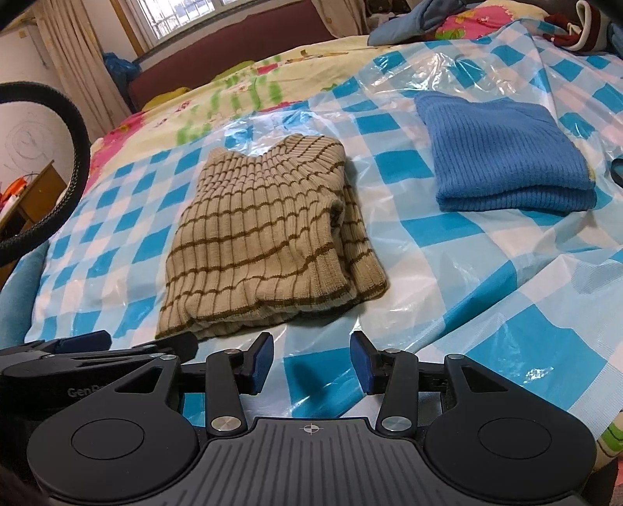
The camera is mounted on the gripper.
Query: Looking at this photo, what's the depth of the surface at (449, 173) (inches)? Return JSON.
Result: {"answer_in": 9.2}
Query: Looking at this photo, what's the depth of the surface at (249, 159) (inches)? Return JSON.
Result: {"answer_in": 13.1}
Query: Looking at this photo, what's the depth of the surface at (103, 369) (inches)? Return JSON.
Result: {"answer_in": 3.7}
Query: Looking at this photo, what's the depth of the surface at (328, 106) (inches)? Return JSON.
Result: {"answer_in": 19.0}
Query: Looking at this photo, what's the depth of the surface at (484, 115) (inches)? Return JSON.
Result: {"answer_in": 9.7}
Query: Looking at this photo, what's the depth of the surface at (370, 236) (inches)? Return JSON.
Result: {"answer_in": 8.9}
